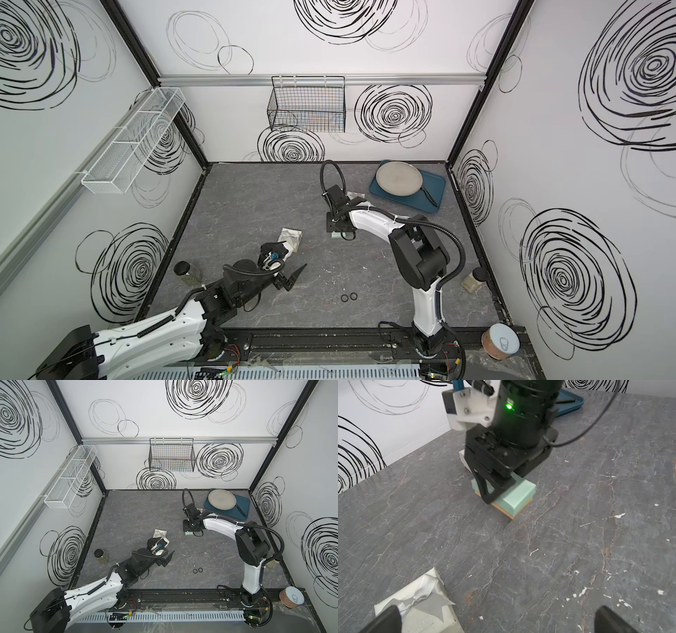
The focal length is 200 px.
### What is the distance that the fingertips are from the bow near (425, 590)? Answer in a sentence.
Distance is 6.2 inches.

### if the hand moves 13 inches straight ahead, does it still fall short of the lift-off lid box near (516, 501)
No.

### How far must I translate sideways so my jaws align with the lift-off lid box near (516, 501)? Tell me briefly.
Around 0.9 inches to the right.

